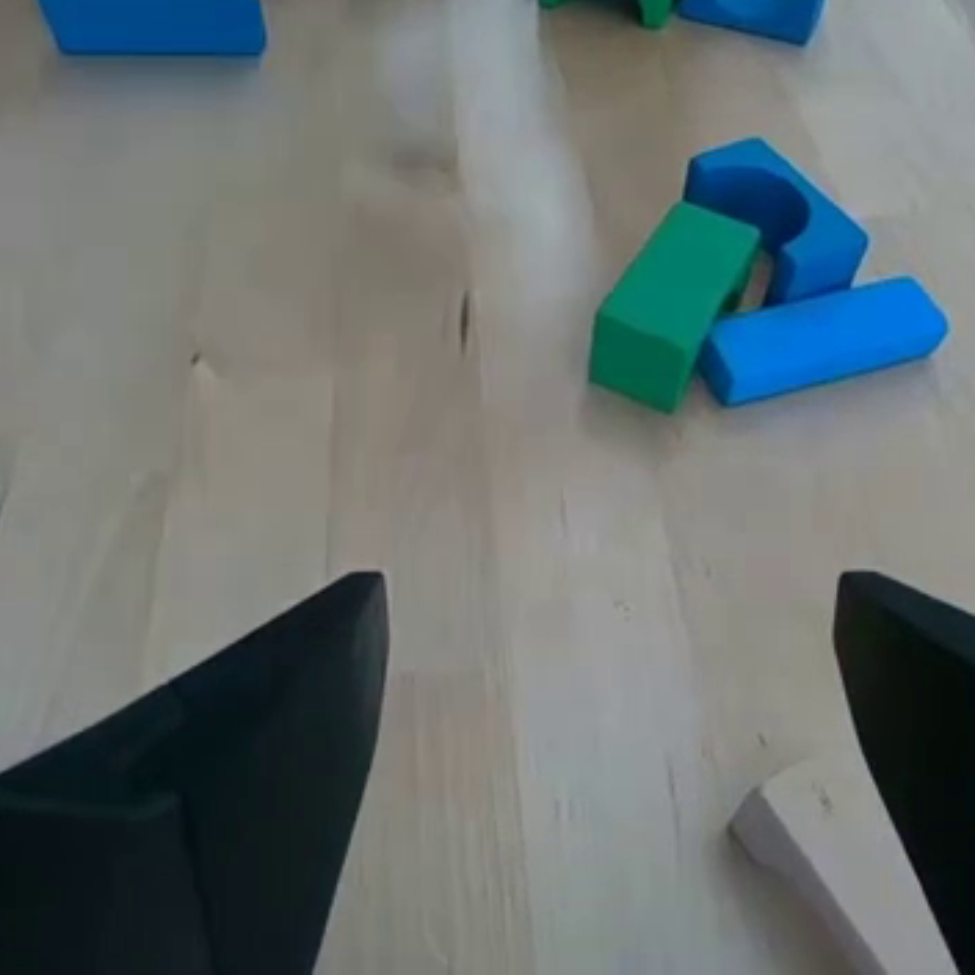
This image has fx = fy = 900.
In the picture, is the green bar at (672, 307) further left or further right than the blue bar at (824, 341)?

left

With an aperture of 2 cm, is the gripper too narrow for the green bar at (672, 307)?

yes

